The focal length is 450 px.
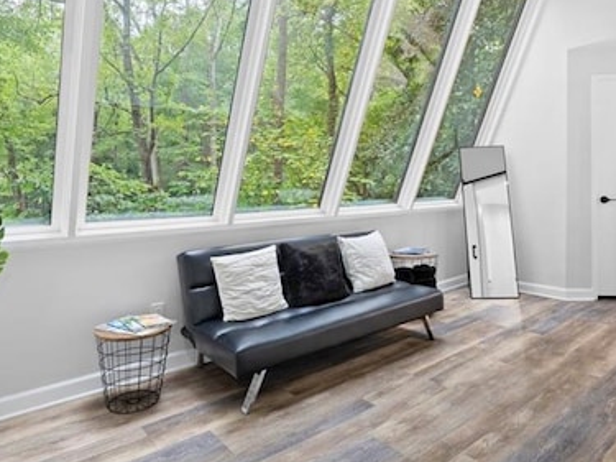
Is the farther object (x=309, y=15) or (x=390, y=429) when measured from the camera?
(x=309, y=15)

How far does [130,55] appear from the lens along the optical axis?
252cm

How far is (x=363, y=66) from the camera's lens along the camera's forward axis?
3465mm

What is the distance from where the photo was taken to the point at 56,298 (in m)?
2.60

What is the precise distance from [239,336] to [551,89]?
3.98 m

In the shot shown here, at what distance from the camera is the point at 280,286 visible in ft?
10.3

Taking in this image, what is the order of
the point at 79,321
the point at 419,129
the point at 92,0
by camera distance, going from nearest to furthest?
the point at 92,0, the point at 79,321, the point at 419,129

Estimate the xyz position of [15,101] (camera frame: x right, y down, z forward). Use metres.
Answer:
(-1.56, -0.70, 2.30)

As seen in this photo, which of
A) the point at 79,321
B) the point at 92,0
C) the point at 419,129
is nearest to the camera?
the point at 92,0

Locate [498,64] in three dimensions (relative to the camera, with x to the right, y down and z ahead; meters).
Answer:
(2.04, -1.79, 4.64)

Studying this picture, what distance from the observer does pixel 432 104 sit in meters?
4.20

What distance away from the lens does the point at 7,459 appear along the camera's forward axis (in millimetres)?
2128

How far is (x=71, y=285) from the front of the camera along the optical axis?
265 cm

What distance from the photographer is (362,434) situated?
231 cm

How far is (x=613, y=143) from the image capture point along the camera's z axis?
14.6 feet

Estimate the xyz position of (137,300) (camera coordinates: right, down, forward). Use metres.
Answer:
(-1.10, 0.43, 2.90)

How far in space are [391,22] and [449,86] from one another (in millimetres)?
1051

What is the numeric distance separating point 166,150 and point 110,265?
80 centimetres

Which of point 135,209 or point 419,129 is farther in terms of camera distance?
point 419,129

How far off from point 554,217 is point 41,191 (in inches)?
178

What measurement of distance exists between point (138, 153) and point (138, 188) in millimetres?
238

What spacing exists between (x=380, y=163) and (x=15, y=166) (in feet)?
9.73
